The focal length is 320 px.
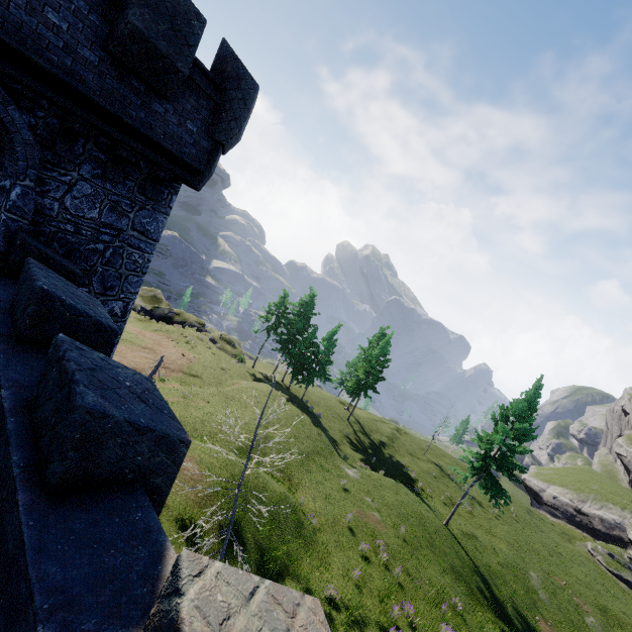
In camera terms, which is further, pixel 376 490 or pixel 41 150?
pixel 376 490

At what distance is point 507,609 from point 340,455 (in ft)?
54.5

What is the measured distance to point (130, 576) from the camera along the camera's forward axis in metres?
2.46

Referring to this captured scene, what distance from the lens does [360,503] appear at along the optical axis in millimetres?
24213

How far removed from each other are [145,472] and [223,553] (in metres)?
7.44

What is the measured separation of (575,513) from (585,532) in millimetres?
2248

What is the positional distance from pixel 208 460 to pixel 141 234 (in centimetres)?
1323

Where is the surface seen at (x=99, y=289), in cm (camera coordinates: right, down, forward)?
(-576, -70, 861)

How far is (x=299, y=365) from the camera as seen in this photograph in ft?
129

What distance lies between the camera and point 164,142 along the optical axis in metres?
7.77

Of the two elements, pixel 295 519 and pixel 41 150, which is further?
pixel 295 519

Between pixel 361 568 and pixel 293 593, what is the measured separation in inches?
781

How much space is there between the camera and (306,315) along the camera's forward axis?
4481 cm

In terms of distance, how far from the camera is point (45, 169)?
6.63 metres

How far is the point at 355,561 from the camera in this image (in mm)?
18463

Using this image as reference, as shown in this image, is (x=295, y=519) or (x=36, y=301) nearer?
(x=36, y=301)

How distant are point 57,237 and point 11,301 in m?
2.63

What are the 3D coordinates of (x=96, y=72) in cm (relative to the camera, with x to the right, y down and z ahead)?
(-421, -466, 623)

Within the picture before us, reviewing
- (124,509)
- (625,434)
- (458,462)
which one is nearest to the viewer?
(124,509)

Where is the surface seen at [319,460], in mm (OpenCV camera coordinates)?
(304, 12291, 27198)

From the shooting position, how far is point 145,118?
23.9 feet

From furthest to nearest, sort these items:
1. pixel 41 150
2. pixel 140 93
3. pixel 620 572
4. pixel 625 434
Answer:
1. pixel 625 434
2. pixel 620 572
3. pixel 140 93
4. pixel 41 150

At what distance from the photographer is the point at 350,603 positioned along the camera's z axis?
50.7ft
